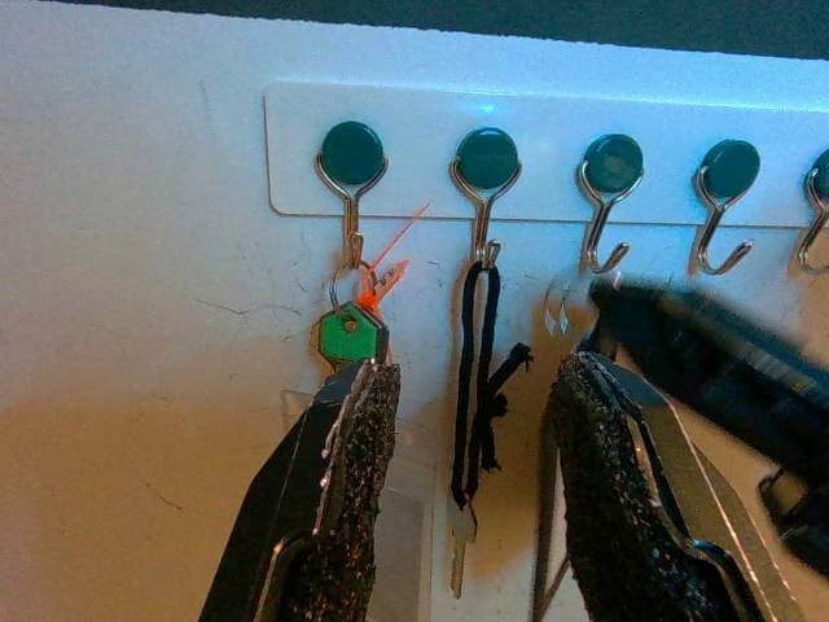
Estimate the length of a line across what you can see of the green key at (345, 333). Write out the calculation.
Actual size: about 1.7 cm
Edges: (318, 338), (386, 328)
Apparent size = sqrt((386 - 318)^2 + (338 - 328)^2) = 69 px
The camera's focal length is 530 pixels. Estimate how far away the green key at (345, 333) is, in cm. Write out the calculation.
Depth = focal length * actual size / apparent size = 530 * 1.7 / 69 = 13.1 cm
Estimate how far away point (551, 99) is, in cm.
12.7
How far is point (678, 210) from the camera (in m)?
0.138
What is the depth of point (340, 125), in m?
0.120
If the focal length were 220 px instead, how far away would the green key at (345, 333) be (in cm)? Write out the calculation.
Depth = focal length * actual size / apparent size = 220 * 1.7 / 69 = 5.4 cm
